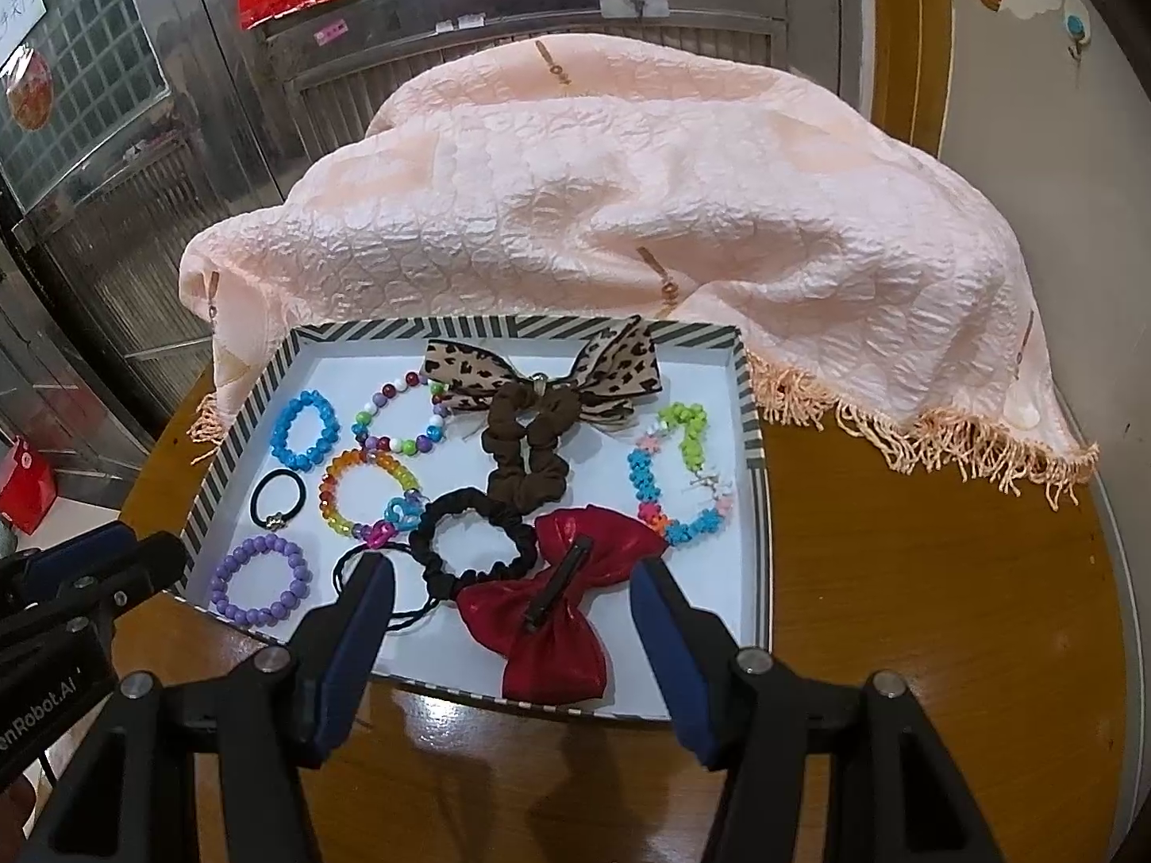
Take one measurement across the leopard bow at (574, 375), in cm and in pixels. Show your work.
Physical size: about 12.9 cm
Edge pixels: (449, 390), (657, 366)
Size in the image = sqrt((657 - 449)^2 + (390 - 366)^2) = 209 px
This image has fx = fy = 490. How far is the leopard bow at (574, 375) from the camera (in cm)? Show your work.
Depth = focal length * physical size / size in the image = 490 * 12.9 / 209 = 30.2 cm
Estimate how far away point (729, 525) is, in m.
0.239
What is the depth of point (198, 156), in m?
0.558
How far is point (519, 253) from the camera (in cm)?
30.8
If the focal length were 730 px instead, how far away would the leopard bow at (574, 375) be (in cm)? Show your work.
Depth = focal length * physical size / size in the image = 730 * 12.9 / 209 = 45.1 cm
